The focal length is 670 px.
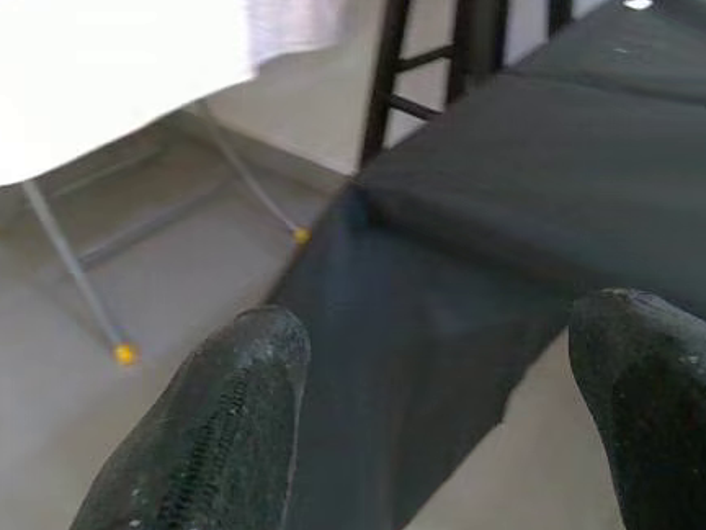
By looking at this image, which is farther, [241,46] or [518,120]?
[241,46]

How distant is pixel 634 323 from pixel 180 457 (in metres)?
0.06

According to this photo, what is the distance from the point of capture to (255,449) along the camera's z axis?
76mm

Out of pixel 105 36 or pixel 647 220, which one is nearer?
pixel 647 220

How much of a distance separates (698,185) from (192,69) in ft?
2.39

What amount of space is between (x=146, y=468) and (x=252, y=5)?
36.26 inches

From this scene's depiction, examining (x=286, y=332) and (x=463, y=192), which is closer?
(x=286, y=332)

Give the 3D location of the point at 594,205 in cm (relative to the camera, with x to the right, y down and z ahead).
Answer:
(10.4, -2.6, 27.7)

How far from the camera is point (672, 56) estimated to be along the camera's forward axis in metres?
0.41

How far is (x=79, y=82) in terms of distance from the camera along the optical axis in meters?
0.78

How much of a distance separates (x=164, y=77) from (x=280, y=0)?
0.671 ft

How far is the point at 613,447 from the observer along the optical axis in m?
0.09

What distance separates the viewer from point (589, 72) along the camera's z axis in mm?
385

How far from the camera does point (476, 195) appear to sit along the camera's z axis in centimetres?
28.8

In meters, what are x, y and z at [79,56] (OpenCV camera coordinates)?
(-0.307, -0.235, 0.761)

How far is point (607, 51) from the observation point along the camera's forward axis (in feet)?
1.35

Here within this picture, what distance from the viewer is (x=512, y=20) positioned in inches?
39.07

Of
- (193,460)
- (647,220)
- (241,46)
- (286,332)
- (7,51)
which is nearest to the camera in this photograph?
(193,460)

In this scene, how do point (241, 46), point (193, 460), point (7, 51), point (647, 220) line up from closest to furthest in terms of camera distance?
point (193, 460) < point (647, 220) < point (7, 51) < point (241, 46)

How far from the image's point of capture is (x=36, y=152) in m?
0.77

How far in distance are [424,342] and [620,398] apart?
221mm

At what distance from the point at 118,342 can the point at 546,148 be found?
1.01m

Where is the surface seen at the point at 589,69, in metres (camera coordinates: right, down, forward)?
(0.144, -0.119, 0.390)
